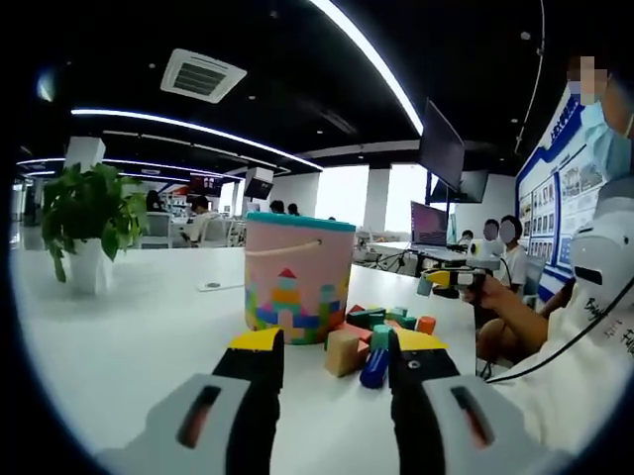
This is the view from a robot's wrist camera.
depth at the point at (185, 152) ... 4.61 m
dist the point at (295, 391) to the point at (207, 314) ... 0.25 m
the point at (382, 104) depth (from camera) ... 2.73 m
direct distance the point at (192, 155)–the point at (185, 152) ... 0.35 m
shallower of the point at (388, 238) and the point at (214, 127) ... the point at (214, 127)
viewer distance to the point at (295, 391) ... 0.20 m
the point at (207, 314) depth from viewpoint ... 0.34 m
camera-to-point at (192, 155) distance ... 4.96 m
